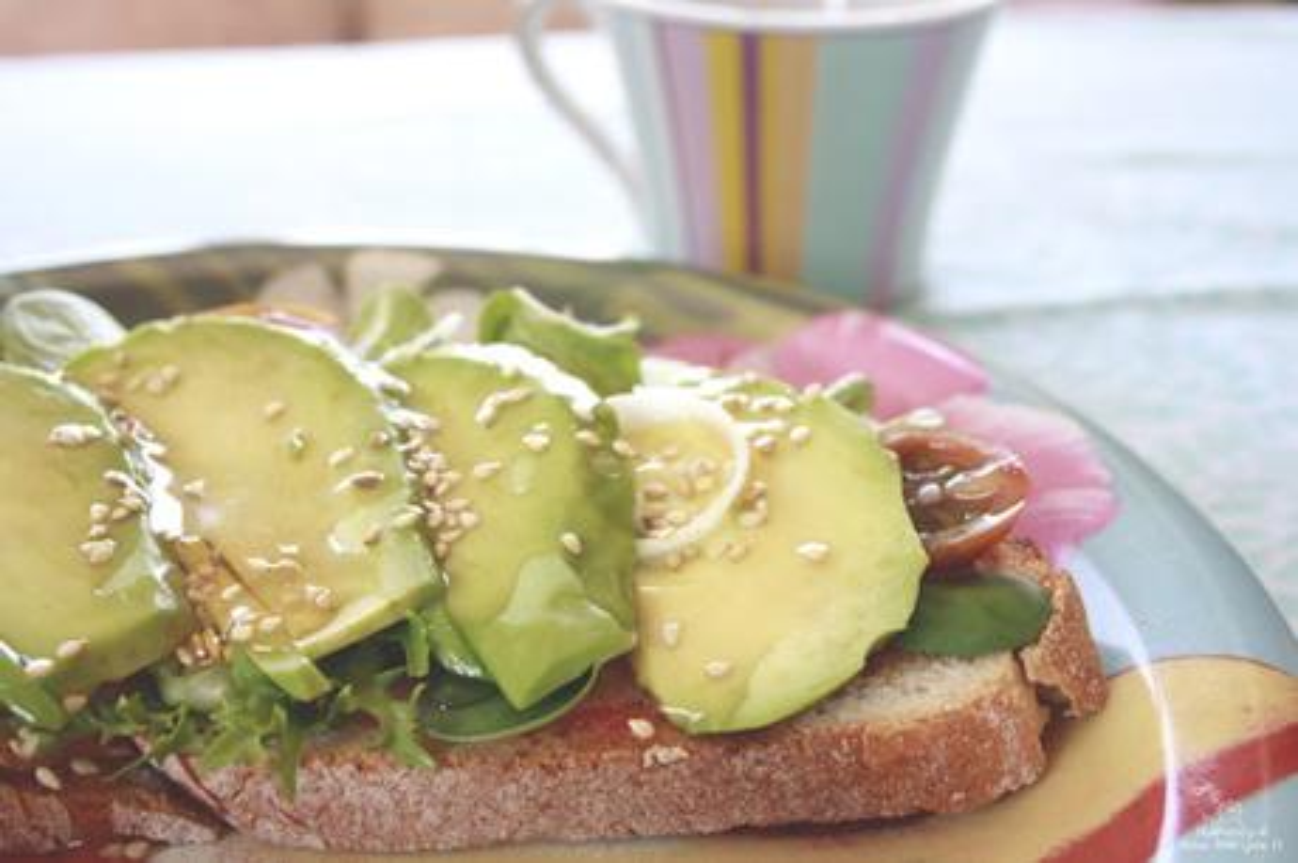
The onion slice at column 684, row 413 has a width of 0.8 in.
